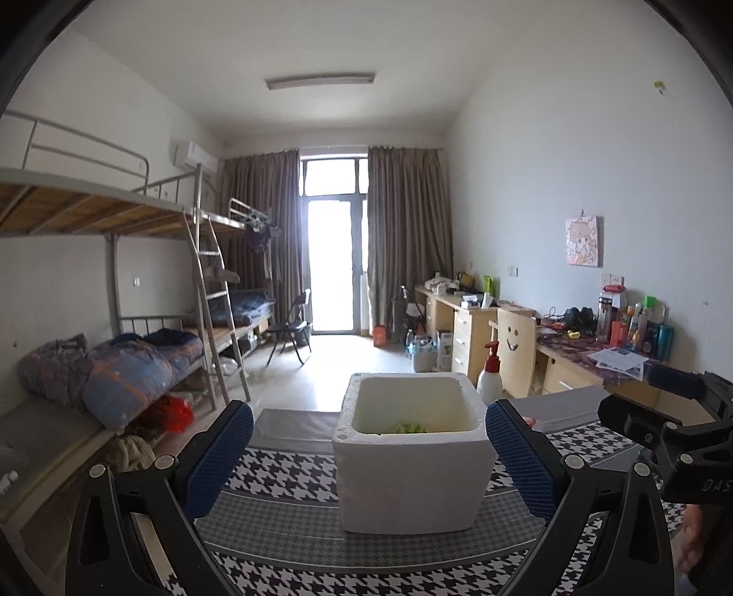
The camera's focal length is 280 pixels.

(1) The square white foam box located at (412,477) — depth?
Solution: 25.5cm.
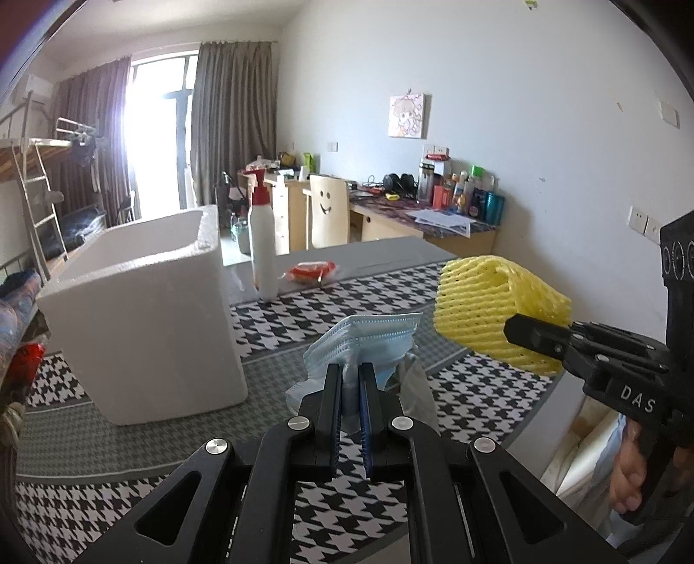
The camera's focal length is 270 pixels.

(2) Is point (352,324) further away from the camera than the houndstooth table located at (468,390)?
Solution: Nope.
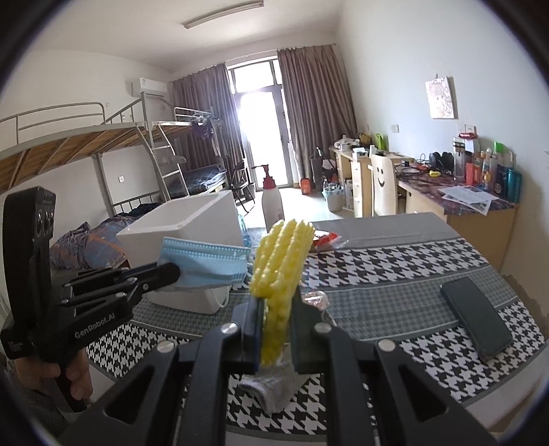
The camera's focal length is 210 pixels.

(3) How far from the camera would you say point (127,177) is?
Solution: 240.1cm.
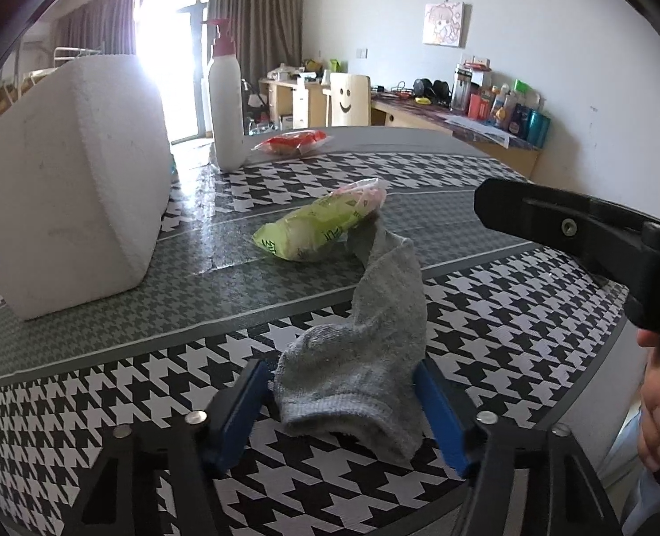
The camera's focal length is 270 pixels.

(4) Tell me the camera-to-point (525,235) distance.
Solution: 7.2cm.
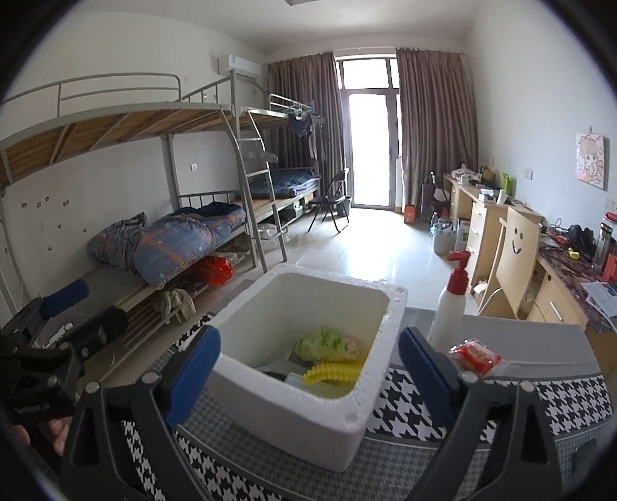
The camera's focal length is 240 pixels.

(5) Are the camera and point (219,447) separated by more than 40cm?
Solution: Nope.
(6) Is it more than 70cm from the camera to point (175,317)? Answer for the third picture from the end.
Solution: Nope.
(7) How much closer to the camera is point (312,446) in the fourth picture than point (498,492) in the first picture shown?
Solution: 24.0cm.
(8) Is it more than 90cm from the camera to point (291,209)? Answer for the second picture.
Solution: Yep.
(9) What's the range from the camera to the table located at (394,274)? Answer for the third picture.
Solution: 33.1cm.
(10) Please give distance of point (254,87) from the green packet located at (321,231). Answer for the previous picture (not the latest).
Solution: 338.6cm.
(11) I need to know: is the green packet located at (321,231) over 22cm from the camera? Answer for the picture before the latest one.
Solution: Nope.
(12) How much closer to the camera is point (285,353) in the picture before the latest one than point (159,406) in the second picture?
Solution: 7.7cm.
